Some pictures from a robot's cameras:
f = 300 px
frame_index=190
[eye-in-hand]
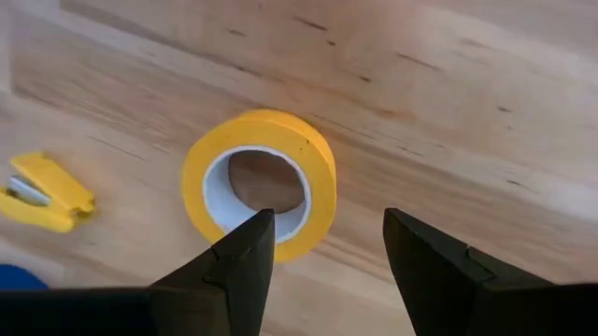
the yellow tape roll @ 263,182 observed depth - 14.2 centimetres.
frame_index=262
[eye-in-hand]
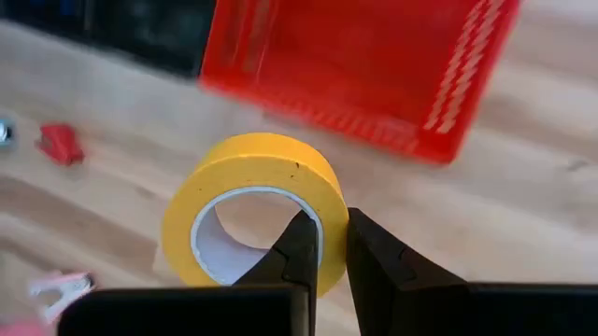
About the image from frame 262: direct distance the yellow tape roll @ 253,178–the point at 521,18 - 20.5 centimetres.
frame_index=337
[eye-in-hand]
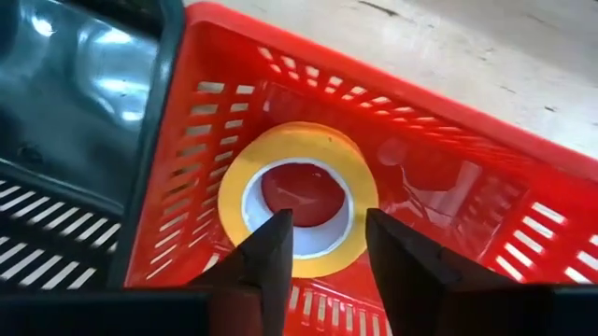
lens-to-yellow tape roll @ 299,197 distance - 13.7 centimetres.
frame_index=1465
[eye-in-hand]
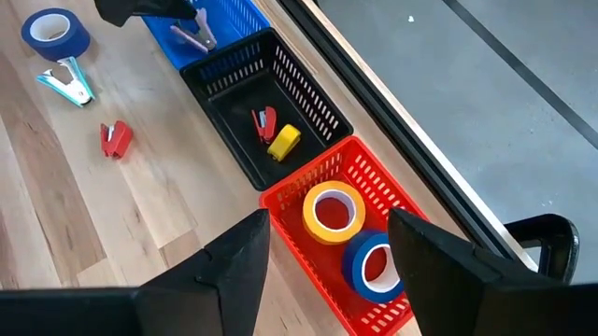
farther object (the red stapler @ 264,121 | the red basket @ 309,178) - The red stapler.
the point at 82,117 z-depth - 34.7 centimetres.
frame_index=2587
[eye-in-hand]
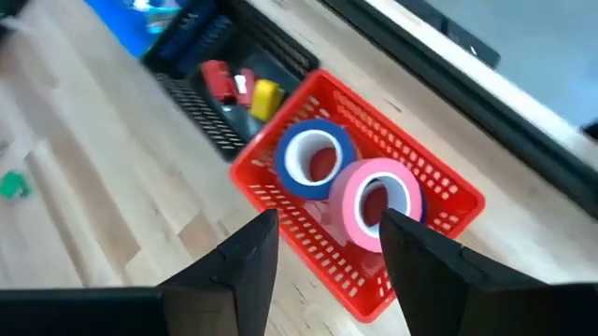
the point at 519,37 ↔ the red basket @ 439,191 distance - 111.6 centimetres.
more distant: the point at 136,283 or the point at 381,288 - The point at 136,283.
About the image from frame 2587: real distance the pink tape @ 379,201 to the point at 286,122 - 9.6 centimetres.
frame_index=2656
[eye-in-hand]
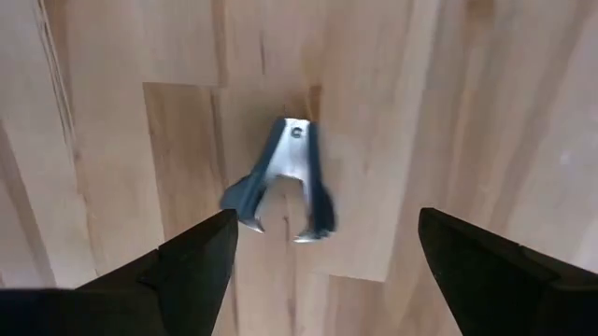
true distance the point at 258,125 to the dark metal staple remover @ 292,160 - 2.8 centimetres.
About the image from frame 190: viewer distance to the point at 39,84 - 13.8 centimetres.
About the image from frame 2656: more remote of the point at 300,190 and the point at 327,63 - The point at 300,190.
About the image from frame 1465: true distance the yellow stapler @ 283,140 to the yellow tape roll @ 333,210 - 9.1 centimetres.
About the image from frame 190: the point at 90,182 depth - 15.2 centimetres.
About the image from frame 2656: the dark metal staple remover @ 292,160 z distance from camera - 13.9 centimetres.
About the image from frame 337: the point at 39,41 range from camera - 12.7 centimetres.
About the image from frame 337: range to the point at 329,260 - 11.9 centimetres.
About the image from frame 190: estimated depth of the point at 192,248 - 15.8 centimetres.
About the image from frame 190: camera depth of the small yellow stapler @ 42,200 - 14.1 centimetres.
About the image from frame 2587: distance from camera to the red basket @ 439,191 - 22.9 centimetres.
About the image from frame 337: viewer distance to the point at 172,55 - 7.3 centimetres.
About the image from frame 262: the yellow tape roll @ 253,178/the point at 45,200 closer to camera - The yellow tape roll @ 253,178.
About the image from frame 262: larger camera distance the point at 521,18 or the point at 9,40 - The point at 9,40.
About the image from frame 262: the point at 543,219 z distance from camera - 20.0 centimetres.
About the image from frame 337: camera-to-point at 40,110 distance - 13.6 centimetres.
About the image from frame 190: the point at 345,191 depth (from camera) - 13.9 centimetres.
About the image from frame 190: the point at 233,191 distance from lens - 14.4 centimetres.
